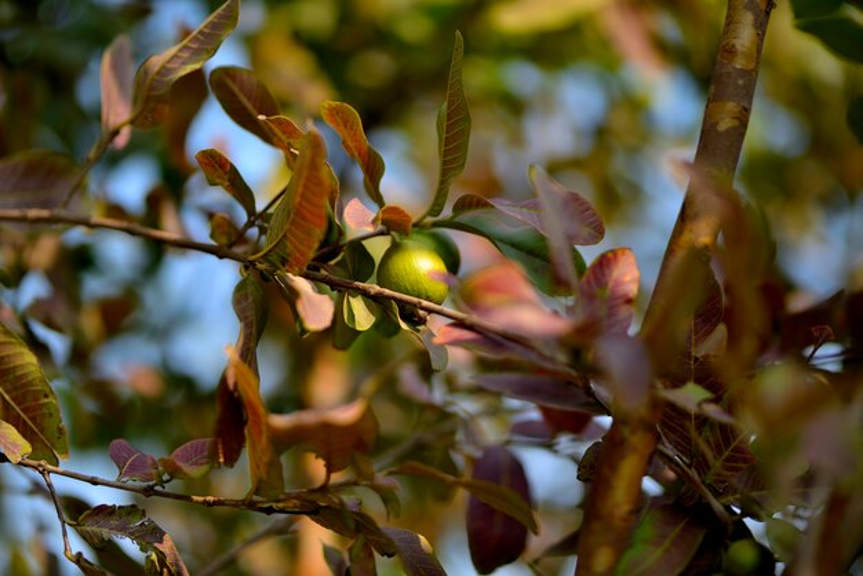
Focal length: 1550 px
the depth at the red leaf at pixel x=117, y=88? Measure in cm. 84.8 centimeters.
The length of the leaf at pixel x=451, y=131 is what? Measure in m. 0.088 meters.
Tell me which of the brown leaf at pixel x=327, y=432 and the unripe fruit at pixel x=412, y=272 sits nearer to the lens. The brown leaf.
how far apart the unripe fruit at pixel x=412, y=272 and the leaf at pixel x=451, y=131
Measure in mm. 72 millimeters.
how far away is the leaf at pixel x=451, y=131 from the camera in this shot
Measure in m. 0.750 meters.
